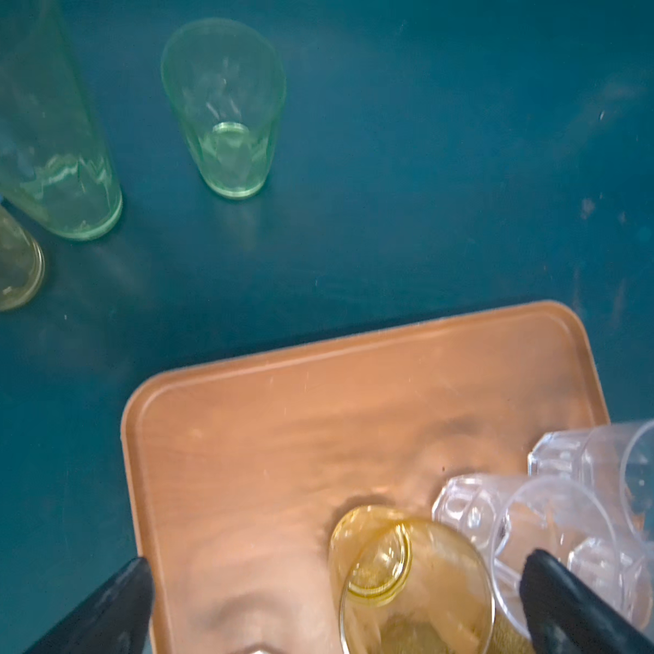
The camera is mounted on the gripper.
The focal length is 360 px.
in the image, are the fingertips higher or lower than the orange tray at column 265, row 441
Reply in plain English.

In the image, the fingertips appear lower than the orange tray at column 265, row 441.

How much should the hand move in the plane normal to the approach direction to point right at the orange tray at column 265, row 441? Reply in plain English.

Shift 49 millimetres left and 84 millimetres down.

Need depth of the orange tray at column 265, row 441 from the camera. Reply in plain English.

It's roughly 269 millimetres from the lens.

